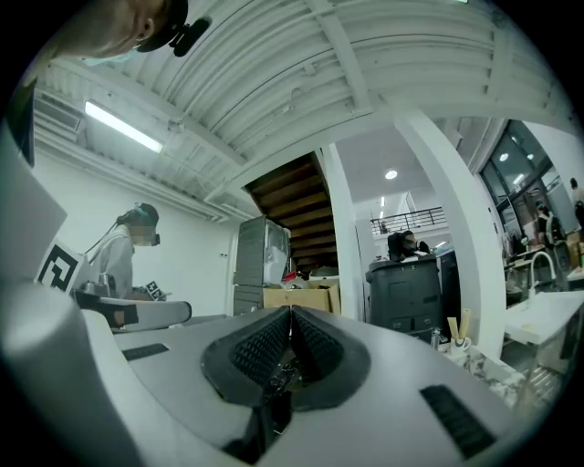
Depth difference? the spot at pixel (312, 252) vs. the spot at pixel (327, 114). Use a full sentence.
Measured from the camera, the spot at pixel (312, 252) sits behind the spot at pixel (327, 114) by 155.7 centimetres.
